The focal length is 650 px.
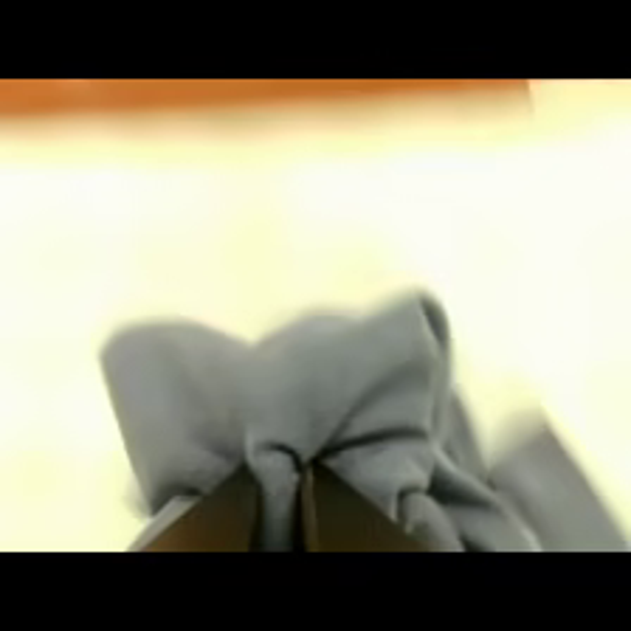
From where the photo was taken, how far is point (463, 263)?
456 millimetres

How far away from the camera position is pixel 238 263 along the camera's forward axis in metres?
0.493

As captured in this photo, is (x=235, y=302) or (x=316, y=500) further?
(x=235, y=302)

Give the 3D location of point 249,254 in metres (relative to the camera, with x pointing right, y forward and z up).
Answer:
(-0.019, 0.492, 0.073)

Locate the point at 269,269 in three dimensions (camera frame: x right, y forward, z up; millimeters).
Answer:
(-4, 486, 62)

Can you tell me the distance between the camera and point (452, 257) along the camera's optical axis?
0.458 metres

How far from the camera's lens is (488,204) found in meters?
0.462

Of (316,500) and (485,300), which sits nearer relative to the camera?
(316,500)

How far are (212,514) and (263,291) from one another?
34.6 centimetres

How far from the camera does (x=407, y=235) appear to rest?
468 mm

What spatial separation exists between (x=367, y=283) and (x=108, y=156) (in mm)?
245

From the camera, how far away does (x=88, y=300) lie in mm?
519

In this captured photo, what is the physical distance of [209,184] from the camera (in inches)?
20.02

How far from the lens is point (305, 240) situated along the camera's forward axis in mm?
484

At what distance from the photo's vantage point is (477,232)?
0.458m

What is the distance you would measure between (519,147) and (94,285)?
13.33 inches

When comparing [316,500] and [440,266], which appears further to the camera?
[440,266]

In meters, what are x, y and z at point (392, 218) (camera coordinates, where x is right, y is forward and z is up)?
(0.087, 0.472, 0.097)

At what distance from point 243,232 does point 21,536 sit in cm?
28.9

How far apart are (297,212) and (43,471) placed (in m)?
0.280

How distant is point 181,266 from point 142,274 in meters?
0.033
